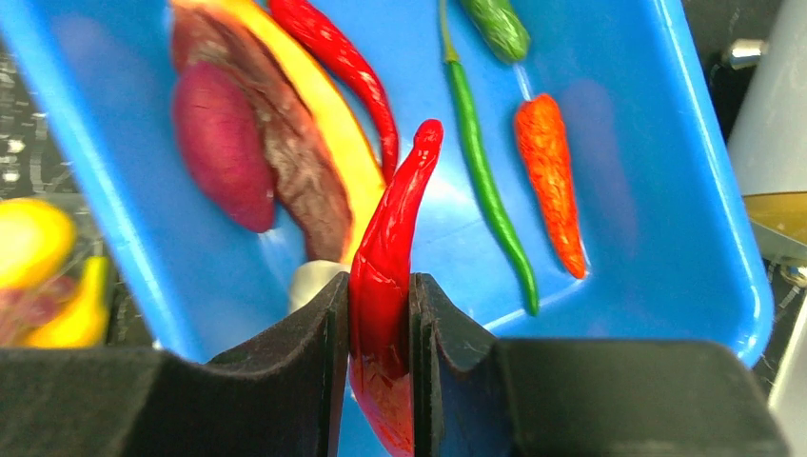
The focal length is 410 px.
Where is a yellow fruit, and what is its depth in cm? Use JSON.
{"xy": [37, 228], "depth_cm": 26.1}
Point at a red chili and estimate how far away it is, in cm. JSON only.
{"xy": [539, 121], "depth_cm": 29.5}
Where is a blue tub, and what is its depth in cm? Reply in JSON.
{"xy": [677, 285], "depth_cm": 26.4}
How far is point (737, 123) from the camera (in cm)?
29.0
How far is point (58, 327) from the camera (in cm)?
26.7
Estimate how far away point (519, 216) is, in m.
0.334
